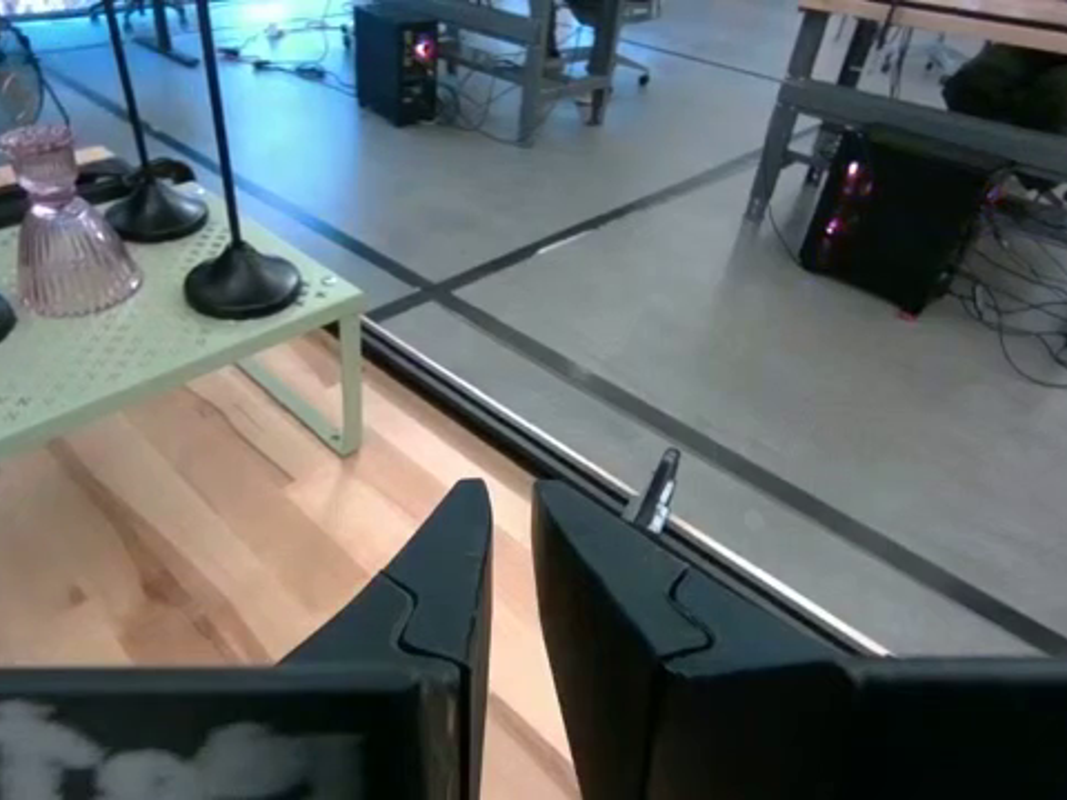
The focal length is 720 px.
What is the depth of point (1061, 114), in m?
2.325
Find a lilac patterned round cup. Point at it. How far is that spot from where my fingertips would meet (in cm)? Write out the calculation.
Where the fingertips would meet: pixel (525, 520), depth ≈ 10.9 cm
Lilac patterned round cup: pixel (76, 270), depth ≈ 39.8 cm
Forward = object depth - fingertip depth = 39.8 - 10.9 = 28.9 cm
Right of the fingertips ≈ -22.0 cm
Down from the fingertips ≈ -8.9 cm
Total distance = √(forward² + right² + down²) = √(28.9² + (-22.0)² + (-8.9)²) = 37.4 cm
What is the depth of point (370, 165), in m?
3.166
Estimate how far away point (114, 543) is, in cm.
44.9
